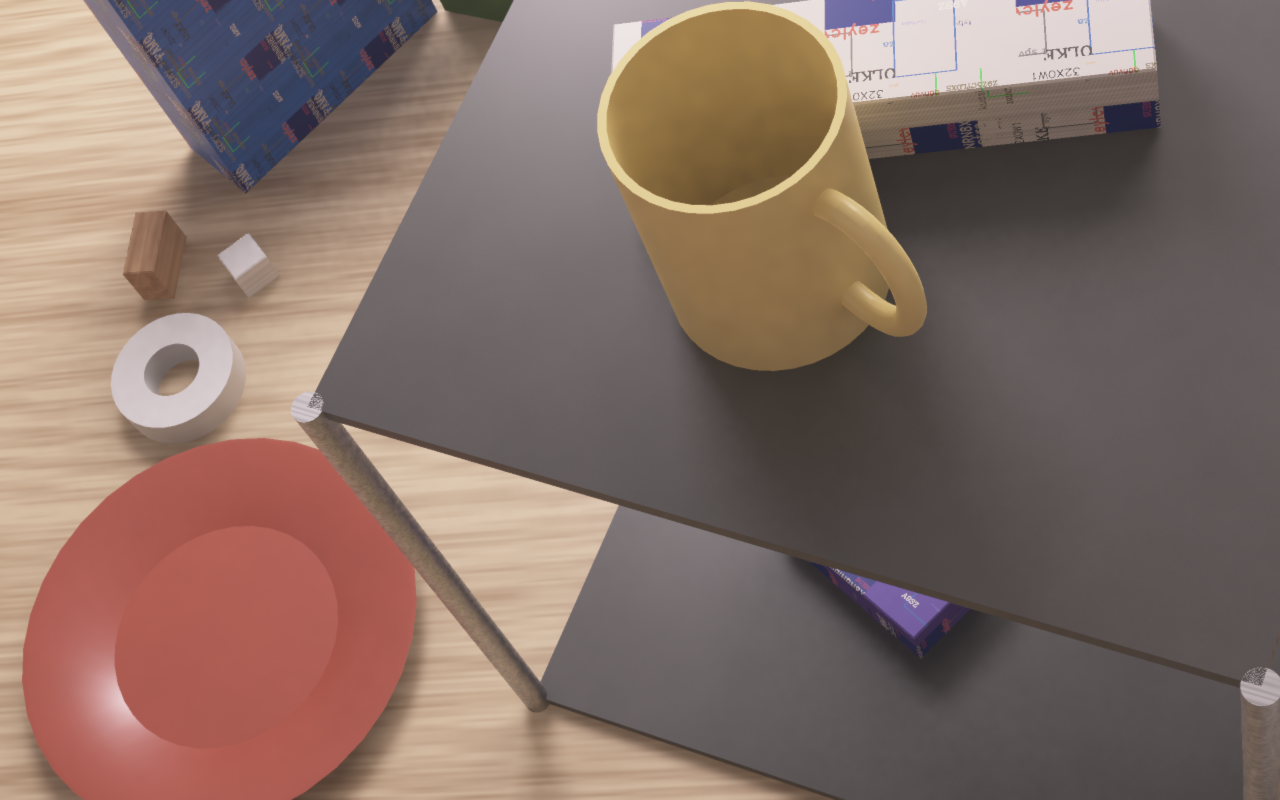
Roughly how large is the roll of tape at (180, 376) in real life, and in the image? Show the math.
Real span ≈ 7.0 cm
Edge pixels: (131, 422), (226, 333)
Span in the image = sqrt((226 - 131)^2 + (422 - 333)^2) = 130 px
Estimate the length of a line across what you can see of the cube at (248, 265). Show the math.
Real span ≈ 2.9 cm
Edge pixels: (232, 244), (264, 286)
Span in the image = sqrt((264 - 232)^2 + (286 - 244)^2) = 53 px
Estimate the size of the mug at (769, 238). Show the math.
Real span ≈ 13.0 cm
Edge pixels: (687, 11), (814, 362)
Span in the image = sqrt((814 - 687)^2 + (362 - 11)^2) = 373 px
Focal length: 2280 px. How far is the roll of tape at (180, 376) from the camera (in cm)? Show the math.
Depth = focal length * real span / span in the image = 2280 * 7.0 / 130 = 122.8 cm
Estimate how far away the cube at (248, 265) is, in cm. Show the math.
Depth = focal length * real span / span in the image = 2280 * 2.9 / 53 = 124.8 cm
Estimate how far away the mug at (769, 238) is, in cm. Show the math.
Depth = focal length * real span / span in the image = 2280 * 13.0 / 373 = 79.5 cm
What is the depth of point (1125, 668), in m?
1.04
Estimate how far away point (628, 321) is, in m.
0.82
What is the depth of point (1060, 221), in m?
0.80
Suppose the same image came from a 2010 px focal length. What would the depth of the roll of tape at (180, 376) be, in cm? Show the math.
Depth = focal length * real span / span in the image = 2010 * 7.0 / 130 = 108.2 cm
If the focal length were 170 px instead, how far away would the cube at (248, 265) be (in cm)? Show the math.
Depth = focal length * real span / span in the image = 170 * 2.9 / 53 = 9.3 cm
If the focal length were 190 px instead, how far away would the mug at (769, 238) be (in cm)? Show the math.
Depth = focal length * real span / span in the image = 190 * 13.0 / 373 = 6.6 cm
